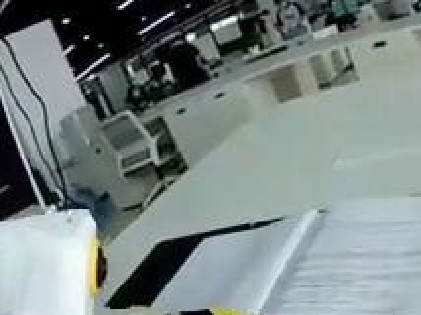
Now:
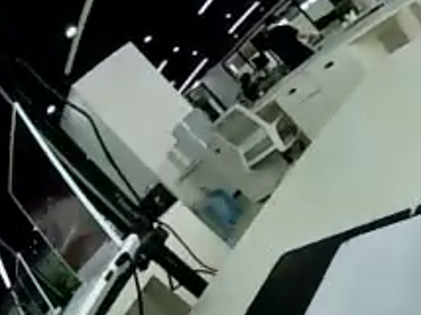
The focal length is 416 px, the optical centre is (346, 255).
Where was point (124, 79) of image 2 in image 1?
[34, 55]
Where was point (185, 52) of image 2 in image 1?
[93, 42]
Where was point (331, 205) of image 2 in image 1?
[198, 215]
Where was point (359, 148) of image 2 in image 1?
[226, 179]
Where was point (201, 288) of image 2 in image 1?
hidden
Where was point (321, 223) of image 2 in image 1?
[189, 226]
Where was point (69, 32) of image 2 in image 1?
out of view
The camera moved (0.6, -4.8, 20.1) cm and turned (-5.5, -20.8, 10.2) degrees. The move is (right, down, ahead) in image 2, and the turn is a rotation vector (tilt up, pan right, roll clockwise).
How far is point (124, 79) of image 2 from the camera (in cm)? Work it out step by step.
Same point in image 1: (34, 55)
Lens distortion: too large to triangulate
Estimated depth ≈ 387.0 cm
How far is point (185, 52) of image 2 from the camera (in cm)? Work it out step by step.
Same point in image 1: (93, 42)
Lens distortion: too large to triangulate
Estimated depth ≈ 489.3 cm
